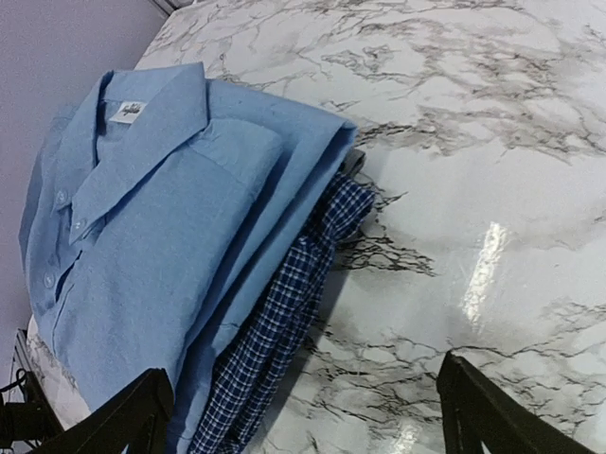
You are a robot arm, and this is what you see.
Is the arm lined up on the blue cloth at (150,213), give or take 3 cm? nope
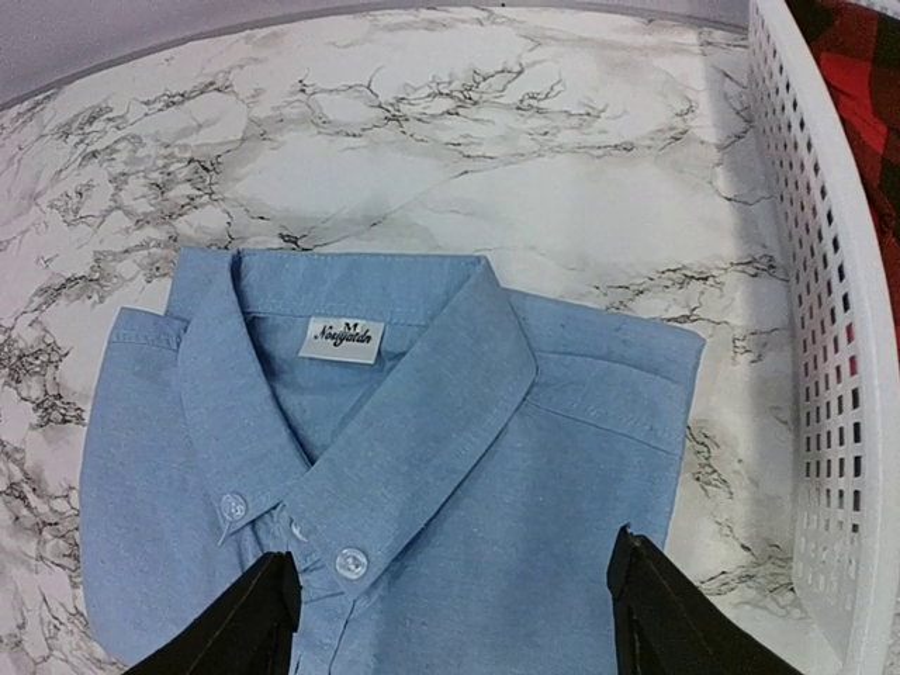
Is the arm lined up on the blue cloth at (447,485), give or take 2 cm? nope
